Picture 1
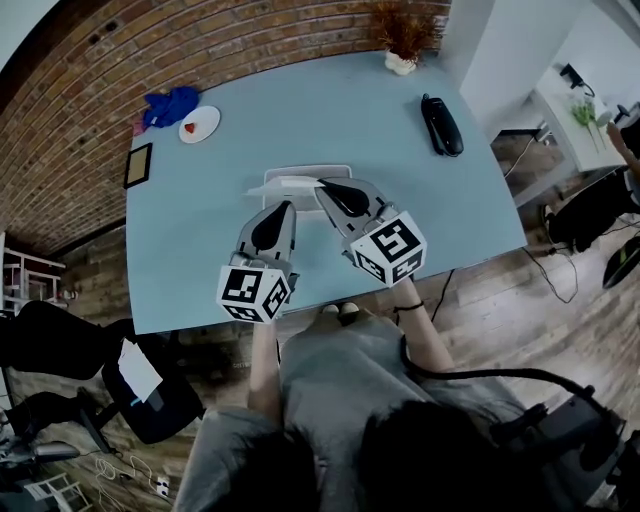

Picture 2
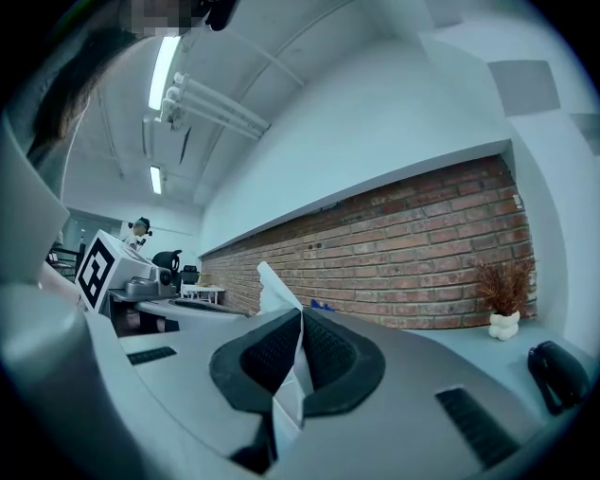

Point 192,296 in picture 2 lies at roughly one hundred eighty-one centimetres from the camera.
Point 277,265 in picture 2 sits one hundred sixteen centimetres from the camera.
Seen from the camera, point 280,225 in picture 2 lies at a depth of one hundred twenty-two centimetres.
